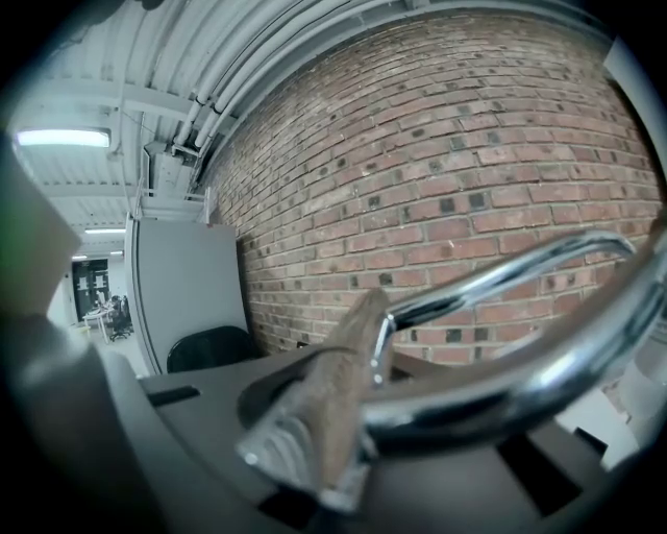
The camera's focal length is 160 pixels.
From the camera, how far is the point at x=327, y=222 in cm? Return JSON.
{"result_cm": 53.5}
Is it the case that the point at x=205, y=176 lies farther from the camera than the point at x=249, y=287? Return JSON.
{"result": true}
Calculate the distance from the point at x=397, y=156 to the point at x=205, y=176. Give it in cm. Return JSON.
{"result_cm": 221.8}
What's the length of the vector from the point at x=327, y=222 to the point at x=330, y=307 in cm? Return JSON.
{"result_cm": 29.9}
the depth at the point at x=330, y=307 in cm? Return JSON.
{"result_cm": 55.1}
